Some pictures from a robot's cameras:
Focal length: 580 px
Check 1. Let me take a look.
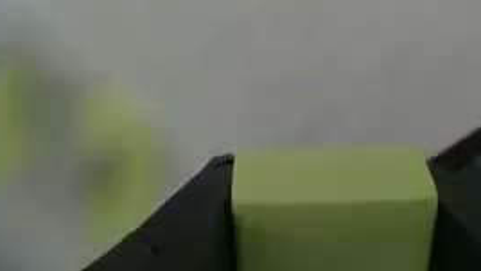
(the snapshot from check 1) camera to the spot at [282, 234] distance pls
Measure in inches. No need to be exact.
Approximately 3 in
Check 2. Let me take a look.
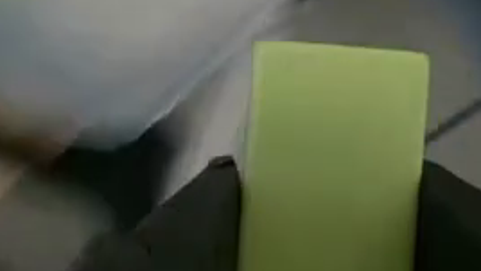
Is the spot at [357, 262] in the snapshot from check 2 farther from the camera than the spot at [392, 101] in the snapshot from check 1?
No
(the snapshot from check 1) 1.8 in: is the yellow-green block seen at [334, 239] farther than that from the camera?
Yes
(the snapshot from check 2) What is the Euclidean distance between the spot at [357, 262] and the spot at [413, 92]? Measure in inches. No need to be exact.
Approximately 1 in
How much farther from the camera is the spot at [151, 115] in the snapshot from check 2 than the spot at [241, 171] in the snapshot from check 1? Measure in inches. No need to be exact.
7 in
